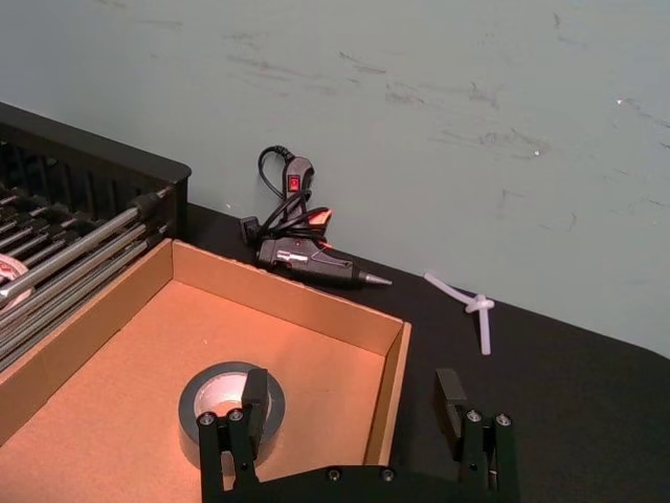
Q: depth of point (590, 289)
[meters]
A: 0.382 m
Q: depth of point (107, 135)
[meters]
A: 0.438 m
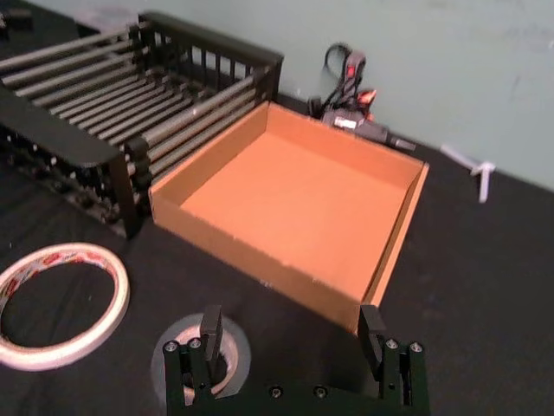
Q: depth of point (198, 53)
[meters]
A: 0.555 m
Q: depth of point (531, 201)
[meters]
A: 0.404 m
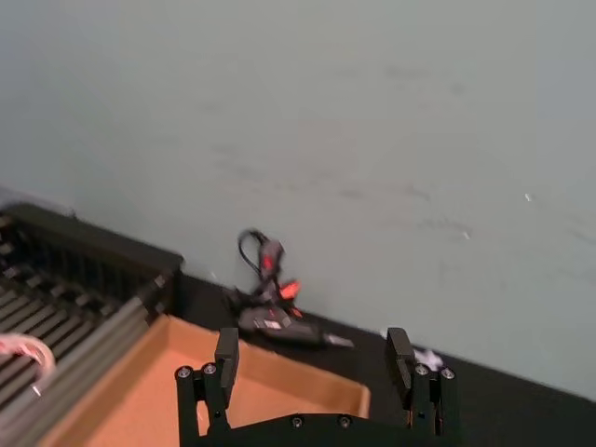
Q: depth of point (17, 180)
[meters]
A: 0.501 m
Q: depth of point (265, 264)
[meters]
A: 0.397 m
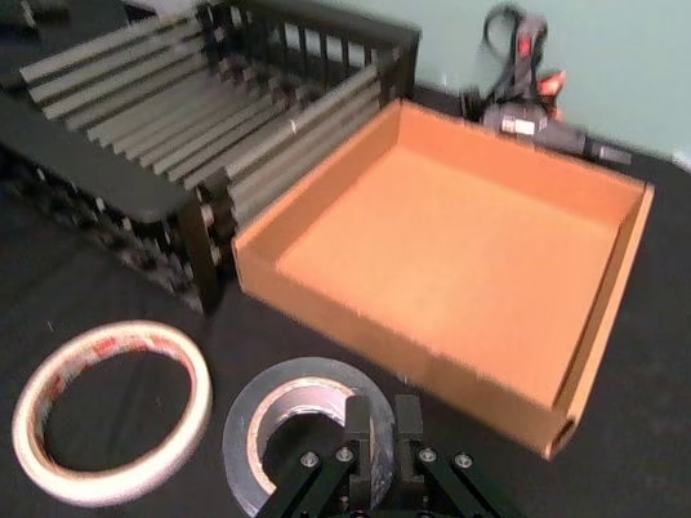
Q: depth of point (284, 262)
[meters]
A: 0.337 m
Q: depth of point (106, 474)
[meters]
A: 0.240 m
